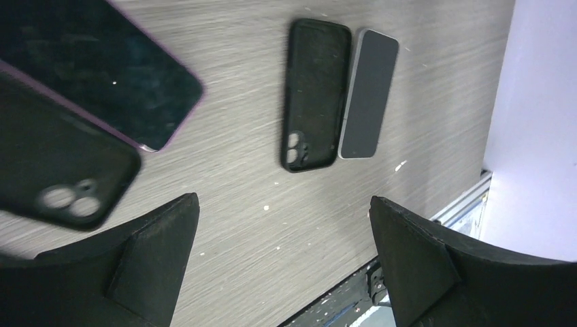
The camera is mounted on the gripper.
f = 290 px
Left/right offset of the phone case located at <319, 39> with respect to the end effector?
Right by 3.4 centimetres.

After going 30 centimetres forward, am I still short of the phone case located at <319, 39>? Reply YES or NO.
NO.

